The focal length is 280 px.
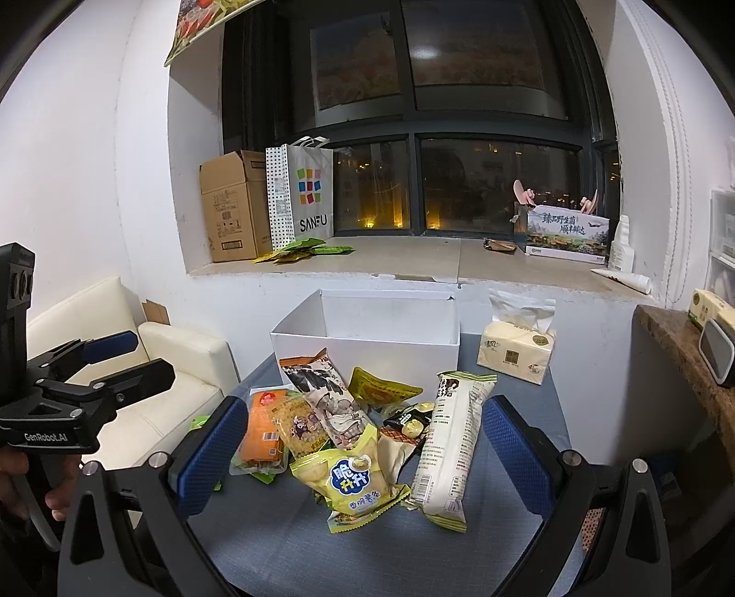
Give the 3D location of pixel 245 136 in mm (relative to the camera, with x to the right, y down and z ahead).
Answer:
(-565, -881, 1077)

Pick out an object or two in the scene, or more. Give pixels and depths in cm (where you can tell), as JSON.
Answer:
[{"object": "long white packet", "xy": [450, 436], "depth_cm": 27.5}, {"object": "empty white box", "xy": [367, 340]}, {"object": "yellow chip bag", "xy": [348, 478], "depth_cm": 24.9}, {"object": "tissue pack", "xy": [516, 351], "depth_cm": 43.1}, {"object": "orange packet", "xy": [259, 434], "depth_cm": 33.9}, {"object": "black-and-white printed bag", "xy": [331, 404], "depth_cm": 33.4}]

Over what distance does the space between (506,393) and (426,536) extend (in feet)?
0.91

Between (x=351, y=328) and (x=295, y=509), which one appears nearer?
(x=295, y=509)

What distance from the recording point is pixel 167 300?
101.0 centimetres

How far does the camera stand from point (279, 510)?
26.6 centimetres

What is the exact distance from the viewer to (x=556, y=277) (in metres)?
0.56

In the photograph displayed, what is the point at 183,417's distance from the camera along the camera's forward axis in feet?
2.50

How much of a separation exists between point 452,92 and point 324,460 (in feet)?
4.04

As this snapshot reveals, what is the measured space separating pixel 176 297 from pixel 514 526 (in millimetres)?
1235

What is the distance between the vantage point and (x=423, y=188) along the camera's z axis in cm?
102.7

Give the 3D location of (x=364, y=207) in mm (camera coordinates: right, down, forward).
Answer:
(10, -477, 1156)

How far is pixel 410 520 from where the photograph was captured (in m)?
0.25

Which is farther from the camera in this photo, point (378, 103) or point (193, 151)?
point (378, 103)

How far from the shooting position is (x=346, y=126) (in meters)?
0.99

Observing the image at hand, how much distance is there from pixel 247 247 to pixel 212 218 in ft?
0.64

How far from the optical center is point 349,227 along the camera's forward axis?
121.6 centimetres
